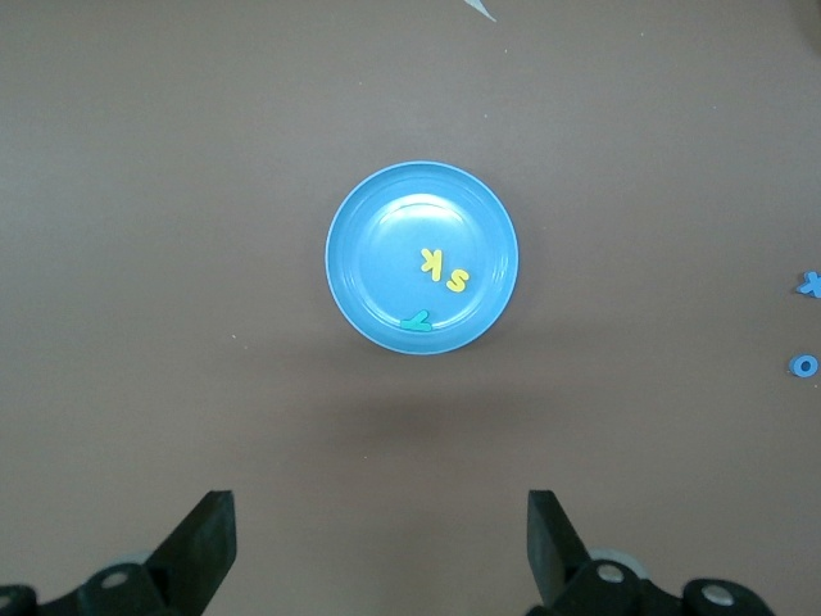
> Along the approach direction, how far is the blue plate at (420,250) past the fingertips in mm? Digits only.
369
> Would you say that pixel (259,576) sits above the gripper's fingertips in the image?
no
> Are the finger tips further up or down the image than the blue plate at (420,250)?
down
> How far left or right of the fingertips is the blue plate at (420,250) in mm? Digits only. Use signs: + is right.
+16
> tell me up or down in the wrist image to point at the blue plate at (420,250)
up
